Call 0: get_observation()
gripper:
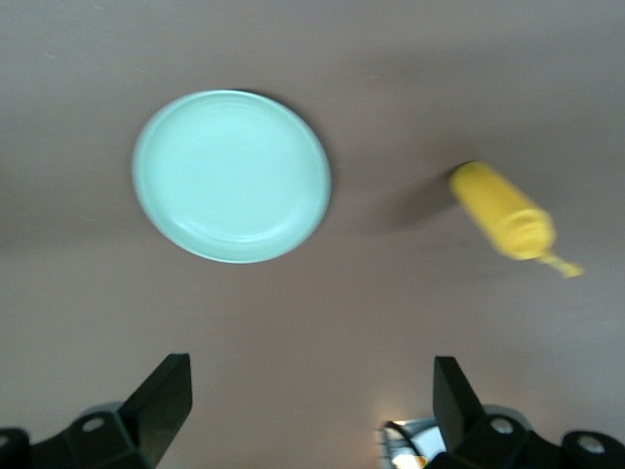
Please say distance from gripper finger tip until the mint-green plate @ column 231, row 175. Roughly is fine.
33 centimeters

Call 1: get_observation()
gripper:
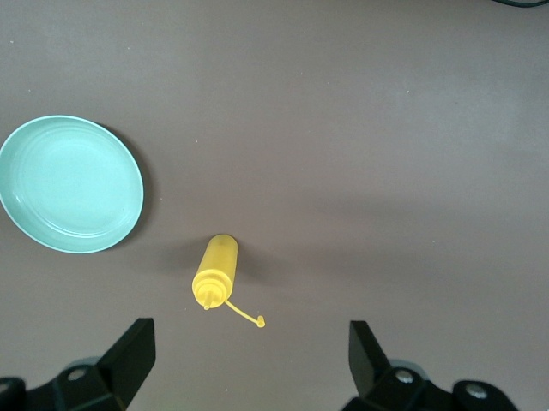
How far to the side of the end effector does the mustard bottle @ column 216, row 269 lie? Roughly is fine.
Left: 6 centimeters

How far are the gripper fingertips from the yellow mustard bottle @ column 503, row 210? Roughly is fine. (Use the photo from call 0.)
27 centimeters

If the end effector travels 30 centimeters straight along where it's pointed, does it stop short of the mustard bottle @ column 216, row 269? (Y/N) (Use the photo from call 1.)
N

